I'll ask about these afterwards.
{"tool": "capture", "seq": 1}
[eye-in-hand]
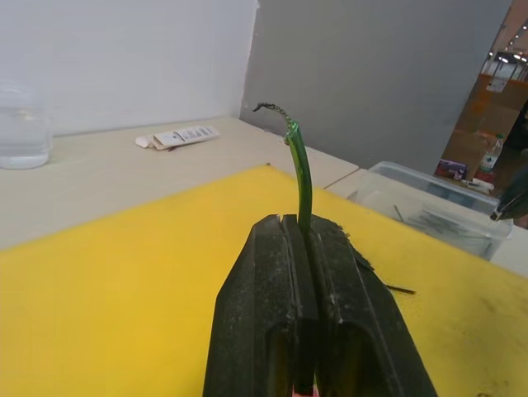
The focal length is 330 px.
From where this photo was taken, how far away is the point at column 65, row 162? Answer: about 47.8 centimetres
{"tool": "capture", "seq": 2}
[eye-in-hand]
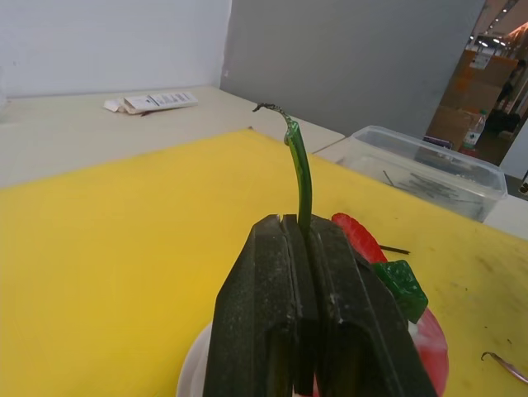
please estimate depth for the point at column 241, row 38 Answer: about 81.5 centimetres
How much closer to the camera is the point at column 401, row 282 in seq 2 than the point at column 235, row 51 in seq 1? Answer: 70.2 centimetres
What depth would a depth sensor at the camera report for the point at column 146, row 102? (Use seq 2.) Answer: about 56.6 centimetres
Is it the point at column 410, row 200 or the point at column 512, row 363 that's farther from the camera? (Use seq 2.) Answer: the point at column 410, row 200
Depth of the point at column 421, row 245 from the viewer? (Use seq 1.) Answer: about 42.1 centimetres
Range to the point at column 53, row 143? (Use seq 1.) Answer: about 52.8 centimetres
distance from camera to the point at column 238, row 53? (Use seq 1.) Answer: about 83.0 centimetres
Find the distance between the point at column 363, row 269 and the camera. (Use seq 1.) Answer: about 6.8 centimetres
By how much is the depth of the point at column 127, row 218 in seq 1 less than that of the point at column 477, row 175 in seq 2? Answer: 10.1 centimetres
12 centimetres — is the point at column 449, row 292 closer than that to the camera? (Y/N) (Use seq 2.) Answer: N
